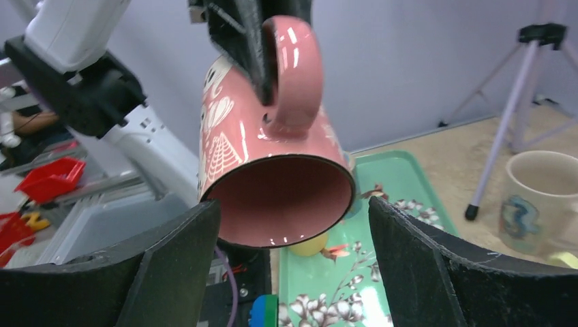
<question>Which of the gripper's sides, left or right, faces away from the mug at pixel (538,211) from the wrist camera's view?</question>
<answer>left</answer>
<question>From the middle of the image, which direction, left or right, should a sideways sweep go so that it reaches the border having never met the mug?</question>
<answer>left</answer>
